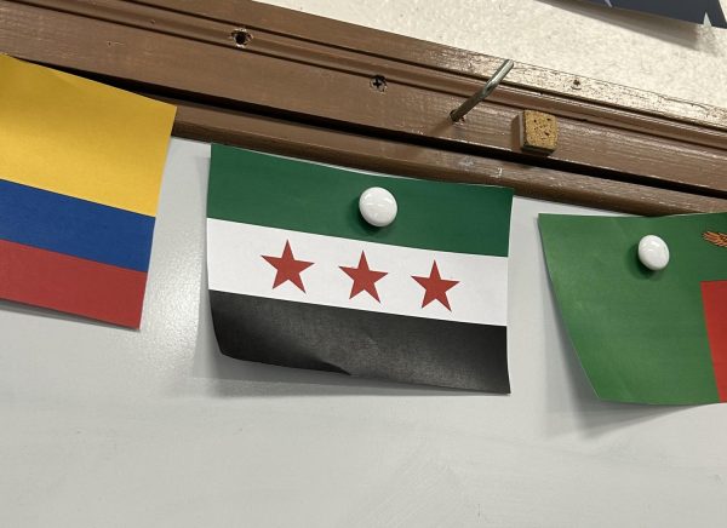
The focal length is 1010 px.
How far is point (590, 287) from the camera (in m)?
0.653
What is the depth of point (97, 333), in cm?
56.5
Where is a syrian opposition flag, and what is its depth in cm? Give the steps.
Pixel: (358, 271)
Edges: (207, 230), (505, 313)
Span in pixels = √((505 - 207)² + (313 - 230)²) = 309 px
Actual span ≈ 18.6 cm
Depth = focal length · actual span / span in pixels = 1010 · 18.6 / 309 = 60.8 cm
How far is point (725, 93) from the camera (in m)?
0.745
